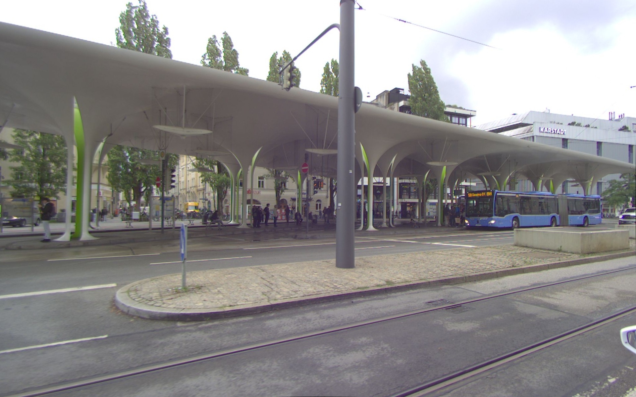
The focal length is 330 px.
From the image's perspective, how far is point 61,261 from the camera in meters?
8.45

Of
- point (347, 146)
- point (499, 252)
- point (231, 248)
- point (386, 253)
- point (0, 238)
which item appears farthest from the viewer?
point (0, 238)

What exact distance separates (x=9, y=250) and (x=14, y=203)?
11.9m

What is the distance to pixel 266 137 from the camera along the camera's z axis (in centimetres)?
2333

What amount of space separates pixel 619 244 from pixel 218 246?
14.7 m

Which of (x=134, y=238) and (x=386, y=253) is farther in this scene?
(x=134, y=238)

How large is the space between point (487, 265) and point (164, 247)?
35.3ft

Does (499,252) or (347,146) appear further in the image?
(499,252)

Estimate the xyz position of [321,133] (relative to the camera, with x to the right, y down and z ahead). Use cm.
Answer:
(9, -460, 2298)

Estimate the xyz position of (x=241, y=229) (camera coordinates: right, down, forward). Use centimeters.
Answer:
(-502, 177, 2087)

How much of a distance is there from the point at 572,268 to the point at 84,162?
1821 cm

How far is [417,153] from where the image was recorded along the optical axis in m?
29.5

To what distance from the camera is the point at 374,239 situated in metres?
15.2

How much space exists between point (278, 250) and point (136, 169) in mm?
37314

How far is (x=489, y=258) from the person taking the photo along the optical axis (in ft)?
27.2

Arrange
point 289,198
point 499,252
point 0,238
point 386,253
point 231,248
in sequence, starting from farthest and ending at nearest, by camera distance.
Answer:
point 289,198 → point 0,238 → point 231,248 → point 499,252 → point 386,253

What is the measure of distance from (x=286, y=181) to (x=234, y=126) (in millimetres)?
33801

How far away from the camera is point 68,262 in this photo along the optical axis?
27.6ft

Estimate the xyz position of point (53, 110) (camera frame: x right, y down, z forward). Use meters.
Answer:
(-11.18, -3.66, 13.67)

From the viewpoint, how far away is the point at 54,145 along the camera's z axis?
3996cm

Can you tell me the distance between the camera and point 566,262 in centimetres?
870

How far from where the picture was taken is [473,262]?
7.78 metres

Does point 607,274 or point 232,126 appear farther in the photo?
point 232,126
